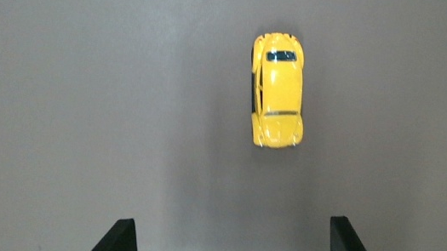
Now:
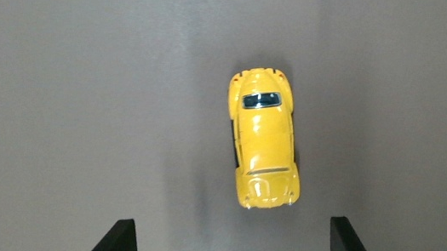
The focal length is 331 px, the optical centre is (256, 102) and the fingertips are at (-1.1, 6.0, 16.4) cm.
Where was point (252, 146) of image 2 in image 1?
[270, 93]
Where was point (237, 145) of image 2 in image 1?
[257, 92]
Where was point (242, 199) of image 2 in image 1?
[256, 138]
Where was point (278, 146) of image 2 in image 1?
[290, 95]
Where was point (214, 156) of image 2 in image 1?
[233, 104]
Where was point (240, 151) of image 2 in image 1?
[260, 96]
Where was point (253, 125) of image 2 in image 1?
[272, 76]
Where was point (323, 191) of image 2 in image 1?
[320, 138]
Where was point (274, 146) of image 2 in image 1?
[287, 95]
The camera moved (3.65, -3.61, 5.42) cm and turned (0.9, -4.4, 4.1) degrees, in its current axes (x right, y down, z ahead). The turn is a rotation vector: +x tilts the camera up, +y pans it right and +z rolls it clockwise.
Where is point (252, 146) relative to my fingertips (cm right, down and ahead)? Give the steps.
Same point in image 1: (270, 93)
Lens distortion: small
Corrected for the turn = (270, 93) rotated by (-0.9, 4.4, -4.1) degrees = (295, 96)
Parallax in y = 96 - 146 = -50 px
Pixels from centre = 96 - 102 = -6 px
Depth = (focal length * move down - pixels from centre * move ahead) / parallax = (331 * (-3.61) - (-6) * 5.42) / (-50) = (-1194.91 - (-32.52)) / (-50) = -1162.39 / (-50) = 23.2 cm
Right of the camera = (x - centre x) * depth / focal length = (252 - 256) * 23.2 / 331 = -0.3 cm
Down from the camera = (y - centre y) * depth / focal length = (146 - 102) * 23.2 / 331 = 3.1 cm
Offset = (right, down, depth) - fingertips = (-0.3, 3.1, 23.2) - (-1.1, 6.0, 16.4) = (0.8, -2.9, 6.8) cm
Between the fingers? no
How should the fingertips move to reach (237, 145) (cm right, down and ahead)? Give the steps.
Same point in image 1: (257, 92)
Lens distortion: small
Corrected for the turn = (257, 92) rotated by (-0.9, 4.4, -4.1) degrees = (282, 96)
Parallax in y = 96 - 145 = -49 px
Pixels from centre = 96 - 102 = -6 px
Depth = (focal length * move down - pixels from centre * move ahead) / parallax = (331 * (-3.61) - (-6) * 5.42) / (-49) = (-1194.91 - (-32.52)) / (-49) = -1162.39 / (-49) = 23.7 cm
Right of the camera = (x - centre x) * depth / focal length = (237 - 256) * 23.7 / 331 = -1.4 cm
Down from the camera = (y - centre y) * depth / focal length = (145 - 102) * 23.7 / 331 = 3.1 cm
Offset = (right, down, depth) - fingertips = (-1.4, 3.1, 23.7) - (-1.1, 6.0, 16.4) = (-0.3, -2.9, 7.3) cm
Between the fingers? no
